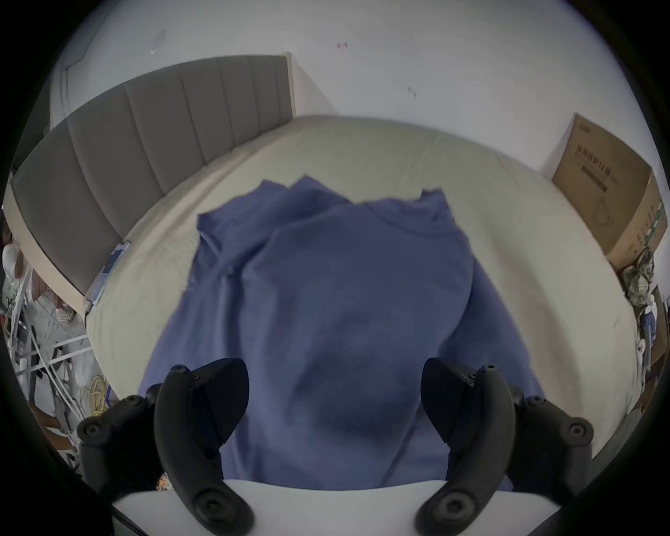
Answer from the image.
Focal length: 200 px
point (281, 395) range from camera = 13 centimeters
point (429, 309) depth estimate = 17 centimeters
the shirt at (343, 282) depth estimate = 19 centimeters
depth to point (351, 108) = 77 centimeters
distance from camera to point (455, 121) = 65 centimeters
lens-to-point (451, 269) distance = 19 centimeters
